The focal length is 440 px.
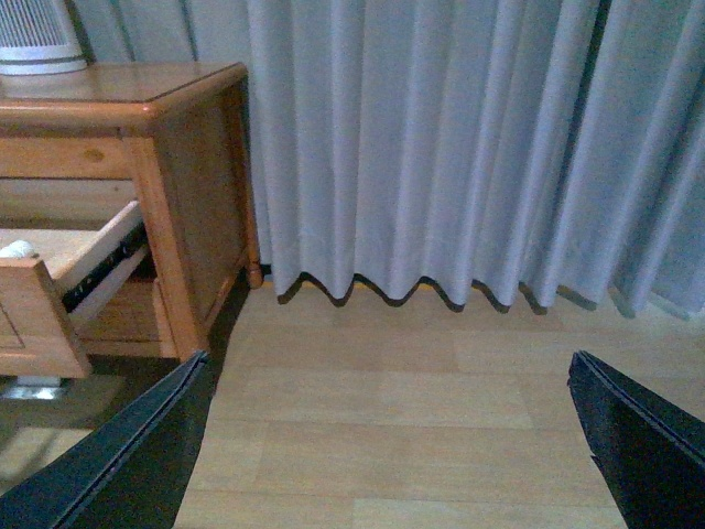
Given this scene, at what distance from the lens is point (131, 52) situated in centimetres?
81.1

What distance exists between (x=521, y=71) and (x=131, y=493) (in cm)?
88.5

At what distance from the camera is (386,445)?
709 millimetres

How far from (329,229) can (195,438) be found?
0.839 meters

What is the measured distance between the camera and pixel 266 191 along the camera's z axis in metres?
0.900

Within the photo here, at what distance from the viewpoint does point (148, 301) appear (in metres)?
0.635

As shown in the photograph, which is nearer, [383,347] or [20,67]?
[20,67]

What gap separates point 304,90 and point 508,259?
1.744 feet

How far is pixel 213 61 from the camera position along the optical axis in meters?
0.779

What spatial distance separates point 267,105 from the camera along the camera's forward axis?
2.602 ft

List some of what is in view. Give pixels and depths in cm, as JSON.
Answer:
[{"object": "floor", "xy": [440, 408], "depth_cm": 77.5}, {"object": "curtain", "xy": [440, 143], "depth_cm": 84.7}]

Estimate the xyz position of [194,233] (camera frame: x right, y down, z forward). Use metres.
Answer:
(-0.229, -0.053, 0.635)

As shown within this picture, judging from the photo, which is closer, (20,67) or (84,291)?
(84,291)

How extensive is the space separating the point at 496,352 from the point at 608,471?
34.14 inches

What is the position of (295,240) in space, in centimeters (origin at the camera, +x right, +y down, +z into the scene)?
(-12.4, -6.3, 95.8)

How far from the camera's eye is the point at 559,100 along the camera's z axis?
0.740 m

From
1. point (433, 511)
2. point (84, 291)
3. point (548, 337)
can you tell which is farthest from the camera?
point (548, 337)

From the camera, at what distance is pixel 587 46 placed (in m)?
0.727
